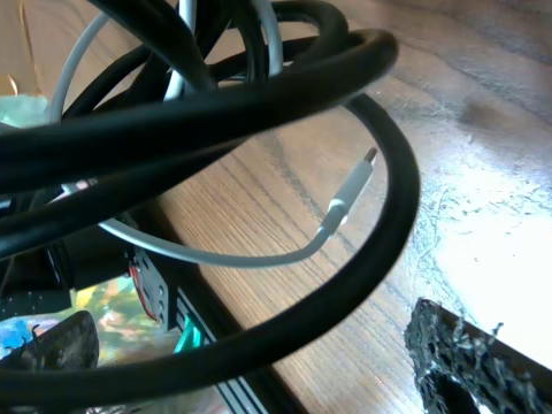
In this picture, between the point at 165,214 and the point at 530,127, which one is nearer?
the point at 530,127

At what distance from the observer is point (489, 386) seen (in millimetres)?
66

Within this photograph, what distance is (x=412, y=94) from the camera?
131 mm

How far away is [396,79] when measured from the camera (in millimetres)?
134

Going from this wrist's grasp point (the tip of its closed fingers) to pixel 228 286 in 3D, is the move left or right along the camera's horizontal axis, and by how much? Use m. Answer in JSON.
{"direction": "left", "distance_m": 0.027}

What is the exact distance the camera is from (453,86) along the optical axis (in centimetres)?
12.0

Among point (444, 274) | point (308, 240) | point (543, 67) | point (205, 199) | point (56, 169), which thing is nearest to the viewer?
point (56, 169)

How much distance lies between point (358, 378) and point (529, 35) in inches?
6.27

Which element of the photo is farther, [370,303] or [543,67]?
[370,303]

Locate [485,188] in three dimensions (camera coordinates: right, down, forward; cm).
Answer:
(6.5, -0.6, 12.1)

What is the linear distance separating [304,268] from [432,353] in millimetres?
119

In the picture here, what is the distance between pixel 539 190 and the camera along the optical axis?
11.0 centimetres

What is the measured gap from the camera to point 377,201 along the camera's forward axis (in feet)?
0.51

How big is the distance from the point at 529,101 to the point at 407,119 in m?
0.04

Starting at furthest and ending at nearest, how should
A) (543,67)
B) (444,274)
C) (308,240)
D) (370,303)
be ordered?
1. (308,240)
2. (370,303)
3. (444,274)
4. (543,67)

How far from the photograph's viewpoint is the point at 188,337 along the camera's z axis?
29.1 cm

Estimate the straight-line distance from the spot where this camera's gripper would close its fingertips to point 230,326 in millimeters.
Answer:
201

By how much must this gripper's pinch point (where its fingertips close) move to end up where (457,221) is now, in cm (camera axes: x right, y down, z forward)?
(6.9, -3.0, 3.6)

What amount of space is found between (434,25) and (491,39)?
0.02 meters

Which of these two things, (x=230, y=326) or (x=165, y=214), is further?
(x=165, y=214)

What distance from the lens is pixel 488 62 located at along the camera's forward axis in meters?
0.11

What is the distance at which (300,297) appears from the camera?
8.29 inches

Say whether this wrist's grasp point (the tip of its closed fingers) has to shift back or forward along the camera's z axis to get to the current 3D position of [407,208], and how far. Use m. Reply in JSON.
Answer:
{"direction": "back", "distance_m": 0.032}

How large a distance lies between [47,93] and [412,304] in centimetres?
75.6

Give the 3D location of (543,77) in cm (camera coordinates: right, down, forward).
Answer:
(6.9, -3.4, 10.3)

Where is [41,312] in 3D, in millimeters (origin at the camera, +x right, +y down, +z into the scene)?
(-204, 92, 306)

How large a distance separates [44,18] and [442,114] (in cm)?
63.2
